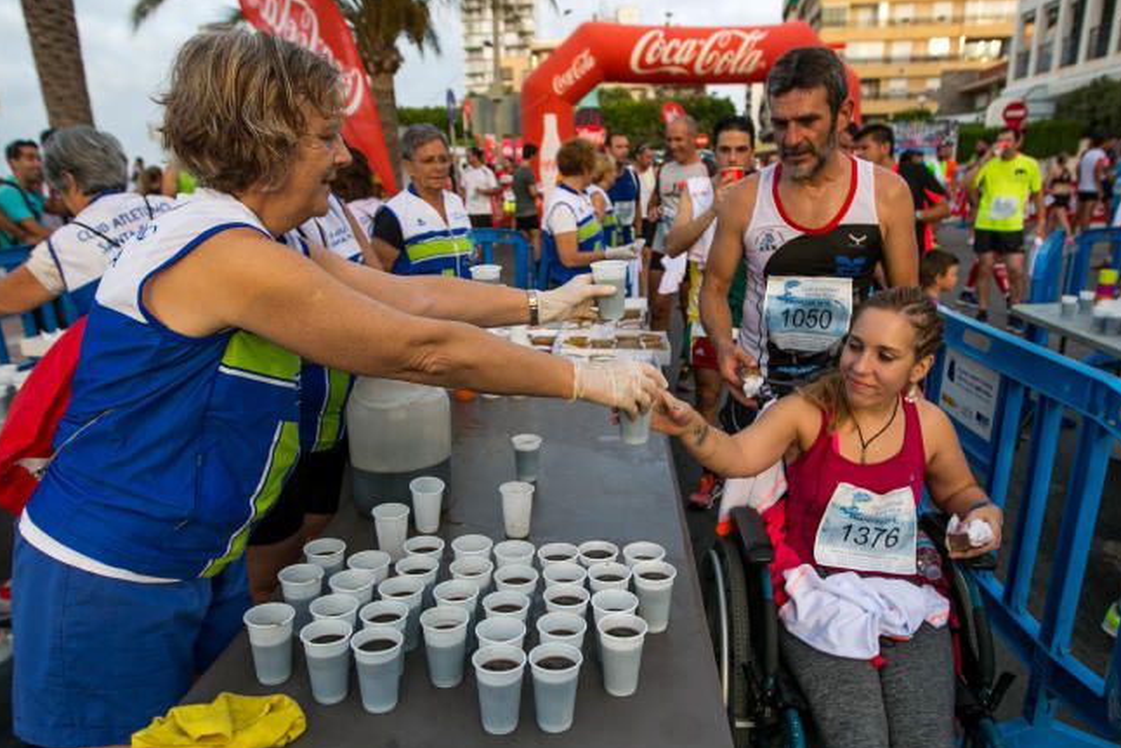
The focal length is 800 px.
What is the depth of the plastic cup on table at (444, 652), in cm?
156.9
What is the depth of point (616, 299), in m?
2.727
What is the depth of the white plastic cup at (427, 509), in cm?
219.1
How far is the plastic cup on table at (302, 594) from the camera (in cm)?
177.5
